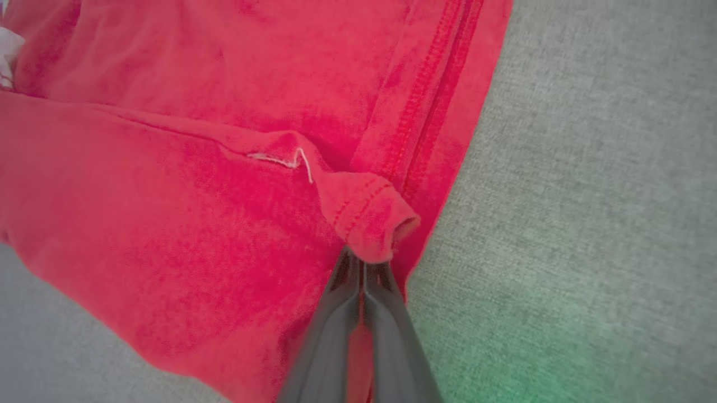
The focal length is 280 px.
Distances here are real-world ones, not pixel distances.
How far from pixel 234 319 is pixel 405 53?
12.6 centimetres

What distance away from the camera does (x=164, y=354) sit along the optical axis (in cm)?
11.3

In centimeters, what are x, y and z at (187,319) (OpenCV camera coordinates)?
(-7.1, 4.0, 11.3)

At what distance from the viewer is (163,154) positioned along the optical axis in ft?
0.429

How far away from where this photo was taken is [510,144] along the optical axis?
9.9 cm

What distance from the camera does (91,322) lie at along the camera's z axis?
13.4cm

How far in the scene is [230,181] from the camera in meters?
0.120

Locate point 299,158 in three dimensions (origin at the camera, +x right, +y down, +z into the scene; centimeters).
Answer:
(-2.4, -2.6, 11.2)

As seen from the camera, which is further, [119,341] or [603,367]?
[119,341]

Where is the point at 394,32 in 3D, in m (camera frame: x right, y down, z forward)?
(0.015, -0.082, 0.118)

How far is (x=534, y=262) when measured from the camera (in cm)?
8.9

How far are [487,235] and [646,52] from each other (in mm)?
93

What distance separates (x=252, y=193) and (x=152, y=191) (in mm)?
53

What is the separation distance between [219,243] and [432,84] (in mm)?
107

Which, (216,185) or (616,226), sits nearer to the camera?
(616,226)

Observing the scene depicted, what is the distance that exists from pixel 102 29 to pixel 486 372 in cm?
27.5

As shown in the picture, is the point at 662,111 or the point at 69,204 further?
the point at 69,204

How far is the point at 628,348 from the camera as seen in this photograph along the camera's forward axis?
3.08 inches

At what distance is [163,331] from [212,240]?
0.044 m

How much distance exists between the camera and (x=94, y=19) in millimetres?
169

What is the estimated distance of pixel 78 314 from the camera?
137 millimetres
